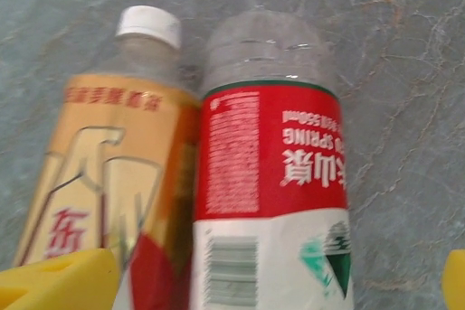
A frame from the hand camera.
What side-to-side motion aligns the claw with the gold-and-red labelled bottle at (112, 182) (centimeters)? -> 6.4 centimetres left.
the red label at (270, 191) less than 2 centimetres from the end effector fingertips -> No.
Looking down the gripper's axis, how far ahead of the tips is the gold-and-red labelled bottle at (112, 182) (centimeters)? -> 4.4 centimetres.
